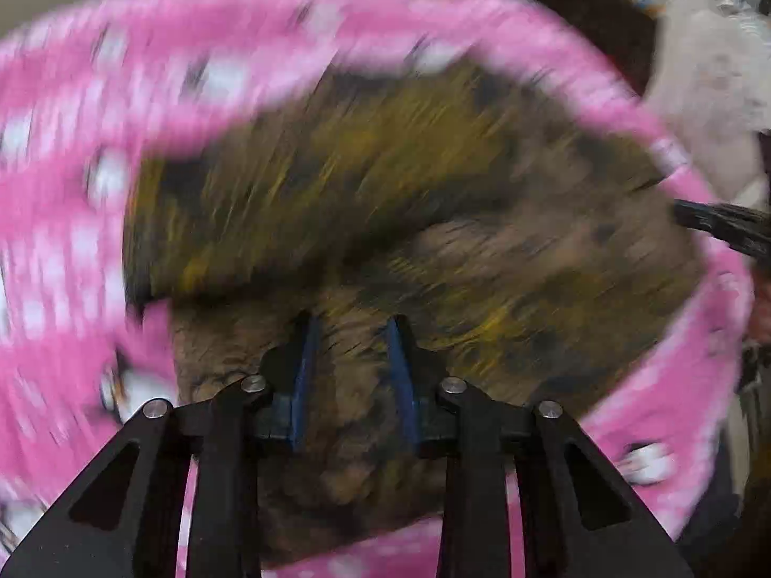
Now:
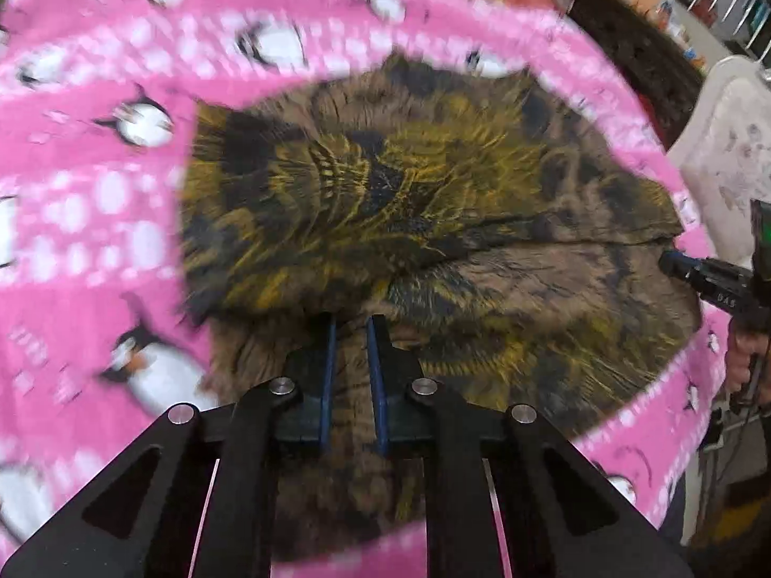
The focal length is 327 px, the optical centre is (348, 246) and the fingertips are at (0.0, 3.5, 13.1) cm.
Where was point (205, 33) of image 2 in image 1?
[151, 82]
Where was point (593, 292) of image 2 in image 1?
[577, 253]
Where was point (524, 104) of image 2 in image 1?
[477, 83]
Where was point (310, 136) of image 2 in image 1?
[243, 161]
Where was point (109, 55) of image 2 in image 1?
[67, 119]
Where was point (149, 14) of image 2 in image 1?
[99, 75]
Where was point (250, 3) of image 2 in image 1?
[190, 45]
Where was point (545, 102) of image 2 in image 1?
[501, 77]
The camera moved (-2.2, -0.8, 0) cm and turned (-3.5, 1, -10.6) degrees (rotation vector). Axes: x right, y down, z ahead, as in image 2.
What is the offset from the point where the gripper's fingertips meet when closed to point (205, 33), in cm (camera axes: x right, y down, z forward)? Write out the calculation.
Match in image 1: (151, 82)
Lens distortion: too large to triangulate
Depth ≈ 17.5 cm
Right of the camera ≈ -9.9 cm
Down from the camera ≈ -14.9 cm
From the fingertips = (right, down, depth) - fingertips = (-9.9, -14.9, 17.5) - (0.0, 3.5, 13.1) = (-9.9, -18.4, 4.4) cm
Between the fingers? no
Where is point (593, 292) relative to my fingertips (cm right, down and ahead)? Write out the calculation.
Match in image 1: (577, 253)
Lens distortion: too large to triangulate
Depth ≈ 15.8 cm
Right of the camera ≈ 15.0 cm
Down from the camera ≈ 2.9 cm
From the fingertips = (right, down, depth) - fingertips = (15.0, 2.9, 15.8) - (0.0, 3.5, 13.1) = (15.0, -0.6, 2.7) cm
Between the fingers? no
